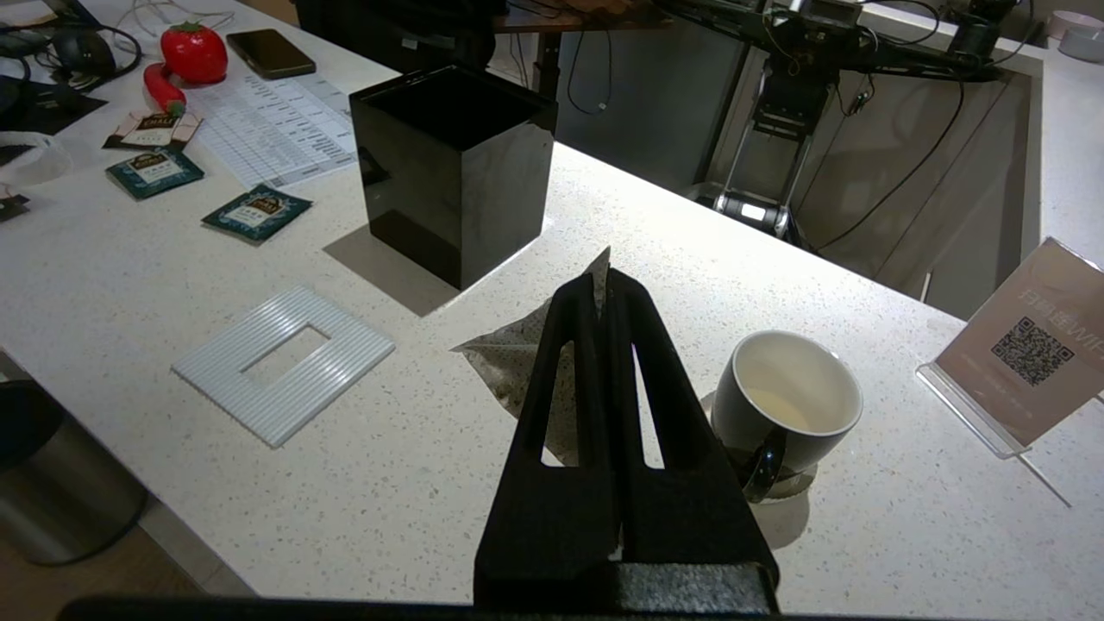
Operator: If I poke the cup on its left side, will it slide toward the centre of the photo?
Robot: No.
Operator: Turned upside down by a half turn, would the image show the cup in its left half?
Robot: Yes.
